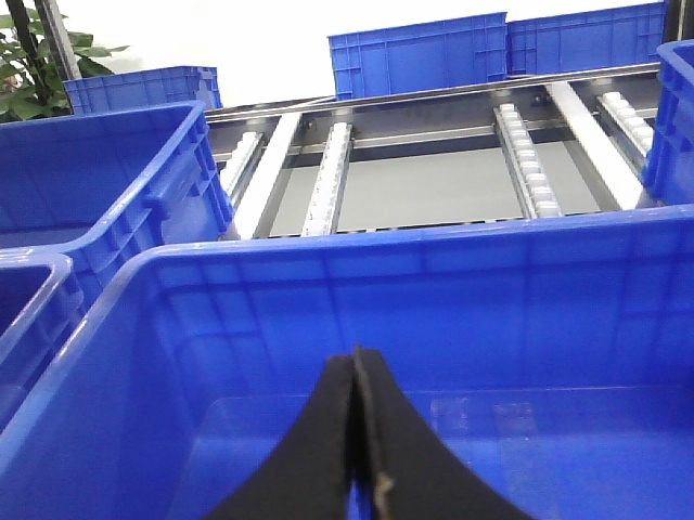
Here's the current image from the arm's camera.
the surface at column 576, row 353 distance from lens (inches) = 16.2
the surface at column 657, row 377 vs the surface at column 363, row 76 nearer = surface at column 657, row 377
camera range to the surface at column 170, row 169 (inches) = 22.2
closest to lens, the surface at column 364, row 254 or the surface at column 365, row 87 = surface at column 364, row 254
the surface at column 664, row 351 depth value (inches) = 15.9
